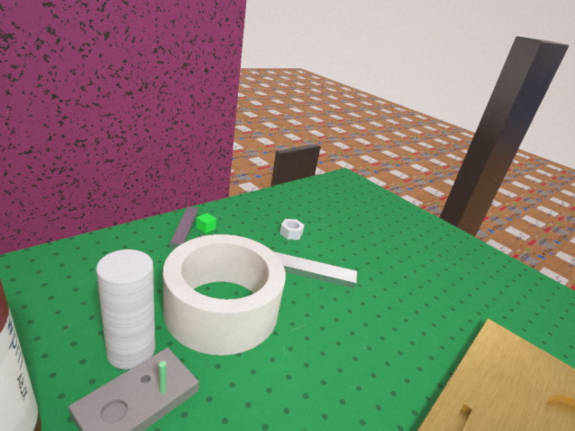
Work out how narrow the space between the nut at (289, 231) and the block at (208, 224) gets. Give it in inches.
about 3 in

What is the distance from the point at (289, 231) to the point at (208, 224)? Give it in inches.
about 4 in

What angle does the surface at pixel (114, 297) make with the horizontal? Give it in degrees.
about 90°

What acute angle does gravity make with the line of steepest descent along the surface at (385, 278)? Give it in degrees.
about 90°

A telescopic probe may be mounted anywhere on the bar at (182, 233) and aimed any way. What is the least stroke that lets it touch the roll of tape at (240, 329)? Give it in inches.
about 2 in

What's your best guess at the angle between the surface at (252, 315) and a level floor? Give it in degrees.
about 90°

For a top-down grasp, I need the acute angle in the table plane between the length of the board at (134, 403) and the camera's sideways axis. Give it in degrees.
about 47°

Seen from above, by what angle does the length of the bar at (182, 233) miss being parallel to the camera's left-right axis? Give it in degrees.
about 89°

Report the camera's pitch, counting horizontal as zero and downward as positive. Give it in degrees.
about 31°

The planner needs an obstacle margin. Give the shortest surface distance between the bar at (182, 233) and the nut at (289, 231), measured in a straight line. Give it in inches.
about 4 in

